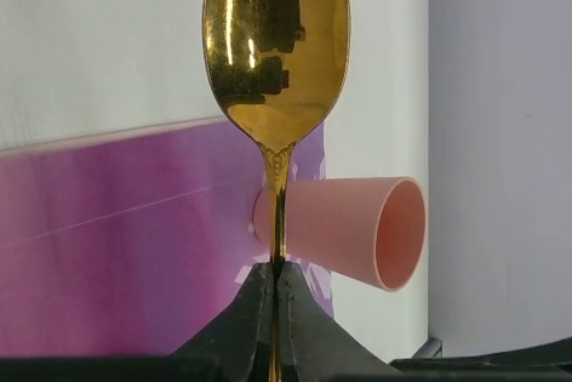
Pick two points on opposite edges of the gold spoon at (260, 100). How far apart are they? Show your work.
Actual span ≈ 3.4 cm
Edge pixels: (217, 100), (336, 100)
Apparent span = 336 - 217 = 119 px
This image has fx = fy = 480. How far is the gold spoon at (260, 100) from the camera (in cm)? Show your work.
Depth = focal length × actual span / apparent span = 480 × 3.4 / 119 = 13.7 cm
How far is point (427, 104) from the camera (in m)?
0.665
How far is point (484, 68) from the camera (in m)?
0.646
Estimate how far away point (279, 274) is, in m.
0.128
